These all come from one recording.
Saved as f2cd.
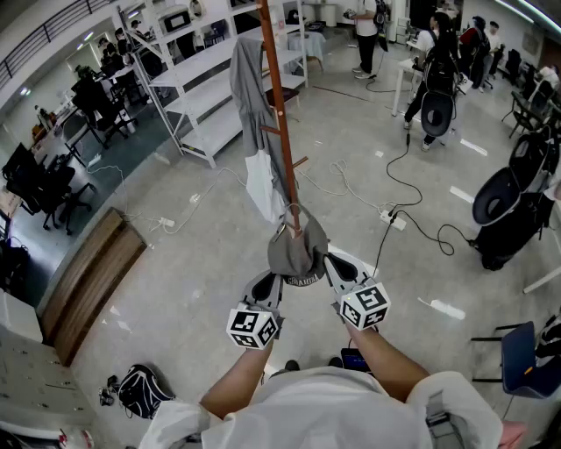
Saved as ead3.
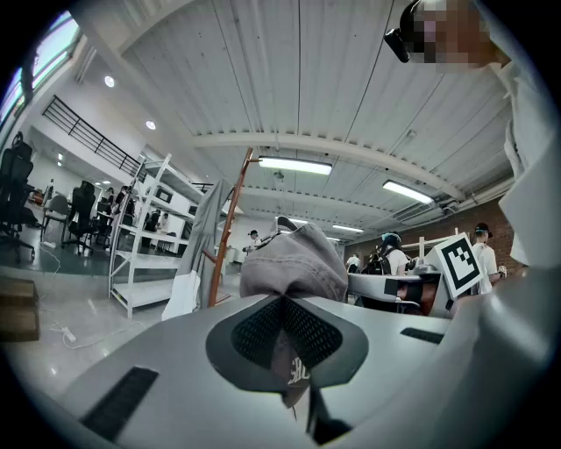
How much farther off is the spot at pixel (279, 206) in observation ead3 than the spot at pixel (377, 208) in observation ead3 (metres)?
roughly 1.2 m
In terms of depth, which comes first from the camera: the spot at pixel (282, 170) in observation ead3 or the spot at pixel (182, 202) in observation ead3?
the spot at pixel (282, 170) in observation ead3
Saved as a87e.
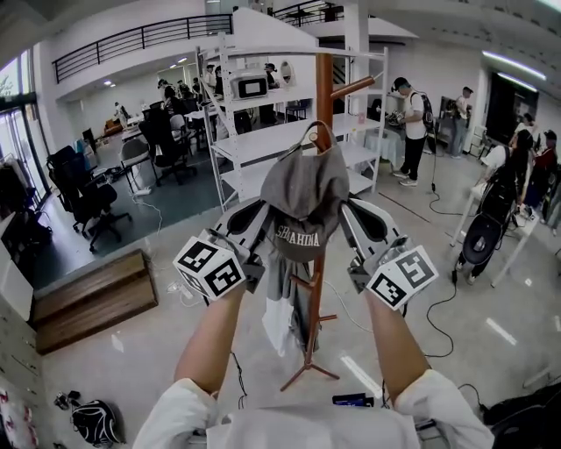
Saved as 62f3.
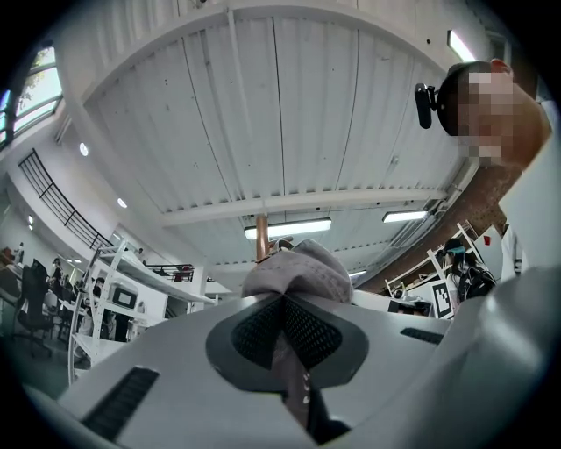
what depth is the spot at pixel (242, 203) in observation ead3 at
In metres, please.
roughly 5.0 m
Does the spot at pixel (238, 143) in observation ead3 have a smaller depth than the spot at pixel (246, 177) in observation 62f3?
nope
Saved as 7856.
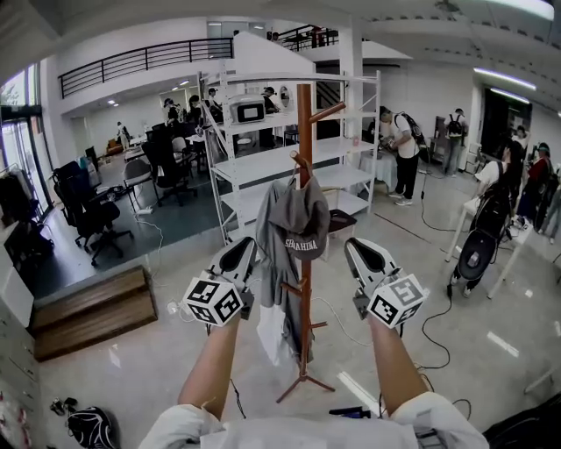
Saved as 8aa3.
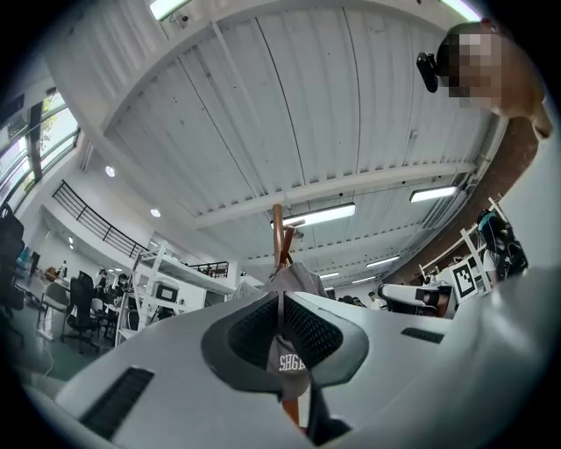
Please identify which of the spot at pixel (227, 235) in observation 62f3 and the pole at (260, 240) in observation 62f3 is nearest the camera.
the pole at (260, 240) in observation 62f3
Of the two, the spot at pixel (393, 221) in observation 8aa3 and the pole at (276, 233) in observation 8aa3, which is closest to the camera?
the pole at (276, 233) in observation 8aa3
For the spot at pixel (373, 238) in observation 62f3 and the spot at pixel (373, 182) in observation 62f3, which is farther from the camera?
the spot at pixel (373, 238) in observation 62f3
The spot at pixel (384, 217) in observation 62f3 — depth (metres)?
roughly 1.9 m
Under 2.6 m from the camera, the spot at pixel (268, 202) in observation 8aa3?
yep
